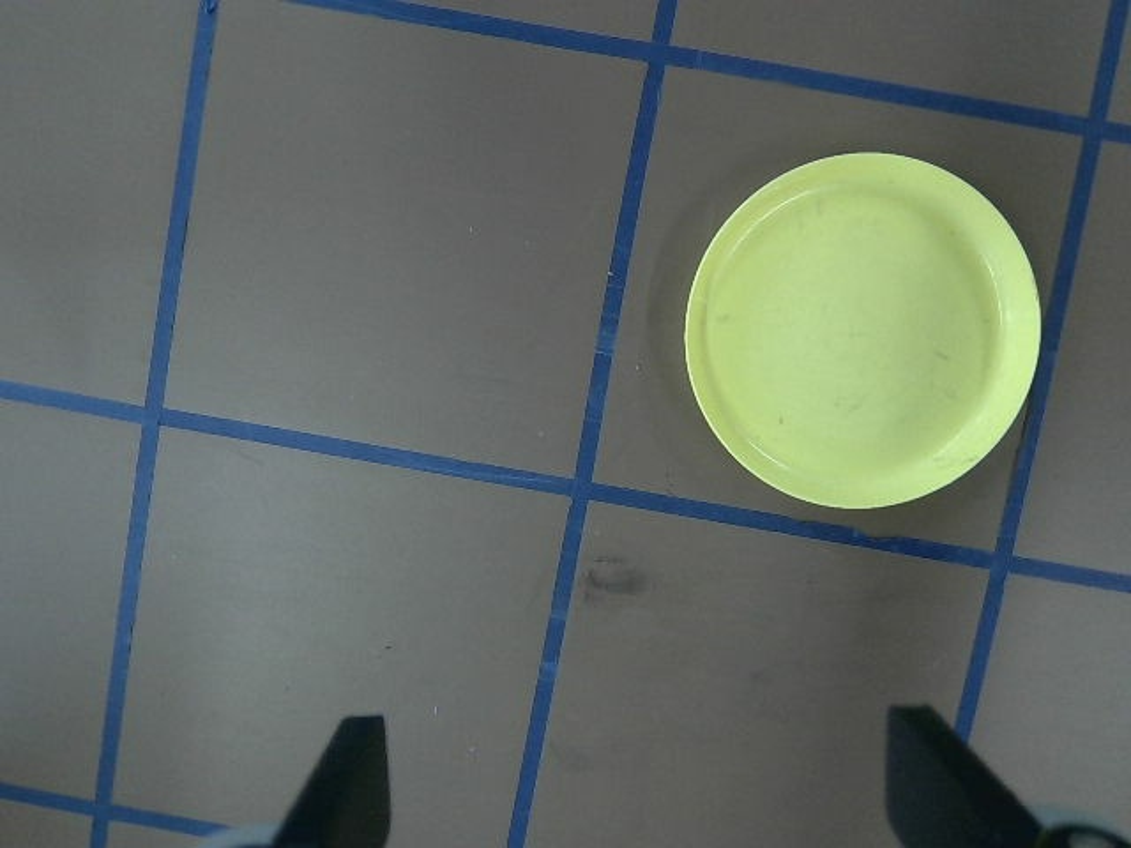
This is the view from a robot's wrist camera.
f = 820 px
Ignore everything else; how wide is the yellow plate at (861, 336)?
~18.3cm

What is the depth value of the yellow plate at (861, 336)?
~43.7cm

